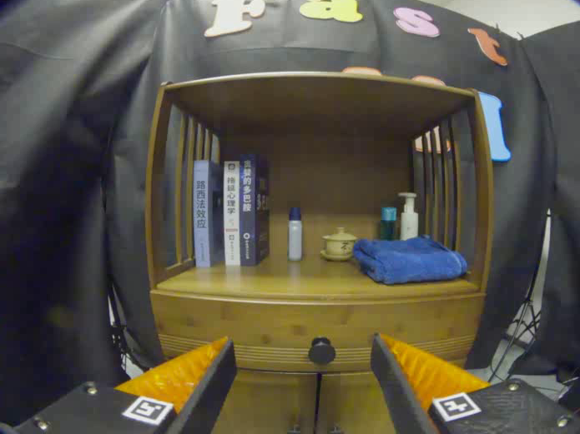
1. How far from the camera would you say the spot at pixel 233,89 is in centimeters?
Approximately 42.9 centimeters
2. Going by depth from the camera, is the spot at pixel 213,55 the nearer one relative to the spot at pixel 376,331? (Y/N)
N
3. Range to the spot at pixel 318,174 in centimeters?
Approximately 72.7 centimeters
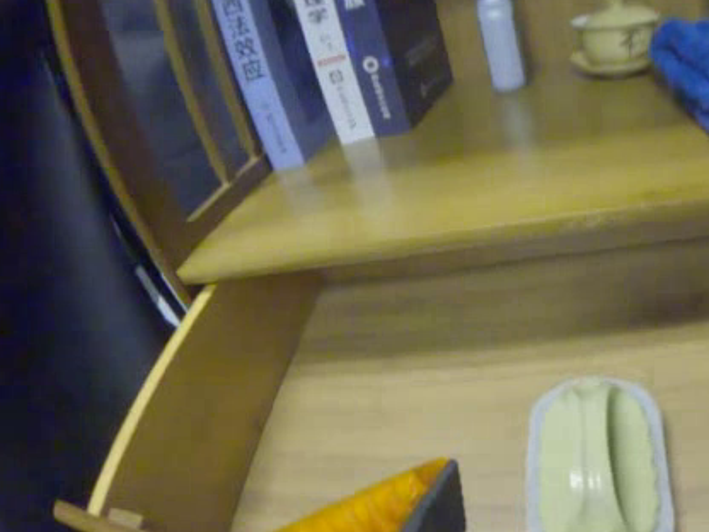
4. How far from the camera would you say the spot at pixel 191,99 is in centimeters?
Approximately 40.3 centimeters
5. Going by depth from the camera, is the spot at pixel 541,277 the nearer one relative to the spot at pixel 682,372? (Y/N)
N
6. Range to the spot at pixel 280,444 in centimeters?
Approximately 37.6 centimeters
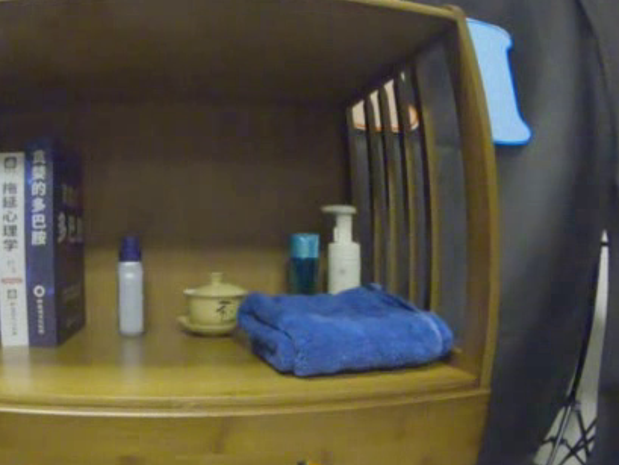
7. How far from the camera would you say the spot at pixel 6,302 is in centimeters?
Approximately 46.6 centimeters
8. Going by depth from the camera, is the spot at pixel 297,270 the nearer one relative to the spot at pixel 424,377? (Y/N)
N
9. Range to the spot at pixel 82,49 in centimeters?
Approximately 46.5 centimeters
